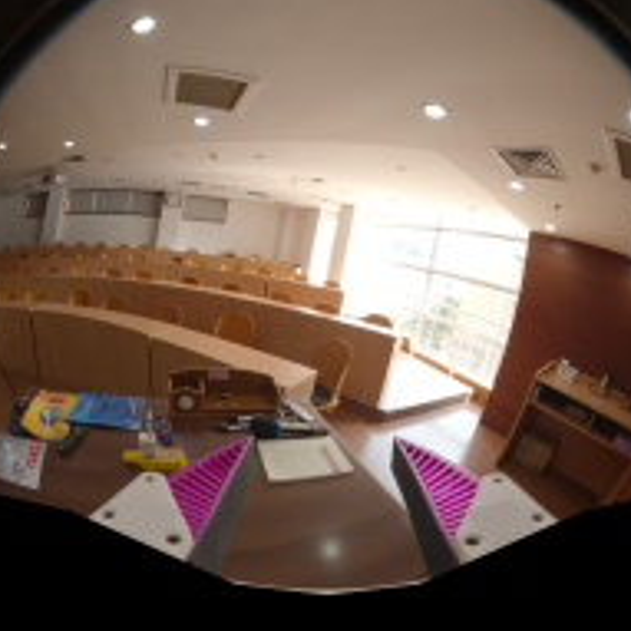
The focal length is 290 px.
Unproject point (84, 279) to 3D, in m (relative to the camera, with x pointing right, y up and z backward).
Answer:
(-3.125, 0.547, -2.904)

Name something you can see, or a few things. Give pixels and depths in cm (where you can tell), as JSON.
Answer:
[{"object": "pale card", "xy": [18, 460]}, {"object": "brown wooden table", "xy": [305, 543], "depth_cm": 48.6}]

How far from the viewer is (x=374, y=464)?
7.105 ft

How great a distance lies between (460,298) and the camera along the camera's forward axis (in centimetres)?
438.1

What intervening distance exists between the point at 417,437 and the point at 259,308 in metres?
2.194

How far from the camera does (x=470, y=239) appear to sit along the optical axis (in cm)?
422.5

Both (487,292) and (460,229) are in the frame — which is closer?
(487,292)

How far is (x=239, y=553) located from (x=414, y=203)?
14.618 ft

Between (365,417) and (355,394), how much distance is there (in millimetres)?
284

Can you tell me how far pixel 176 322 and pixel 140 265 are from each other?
228.3cm

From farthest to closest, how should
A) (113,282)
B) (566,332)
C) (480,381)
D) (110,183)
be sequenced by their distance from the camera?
1. (110,183)
2. (480,381)
3. (113,282)
4. (566,332)

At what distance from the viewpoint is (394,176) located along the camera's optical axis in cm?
273.9

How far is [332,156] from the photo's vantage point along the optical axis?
250.6 centimetres

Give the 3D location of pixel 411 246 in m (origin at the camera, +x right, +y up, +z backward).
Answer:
(1.876, 1.394, -5.396)

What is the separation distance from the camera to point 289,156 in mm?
2732

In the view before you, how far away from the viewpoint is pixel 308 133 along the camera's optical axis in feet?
6.091

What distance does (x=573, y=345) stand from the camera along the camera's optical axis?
2.194 m

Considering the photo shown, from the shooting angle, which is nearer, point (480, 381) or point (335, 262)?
point (480, 381)
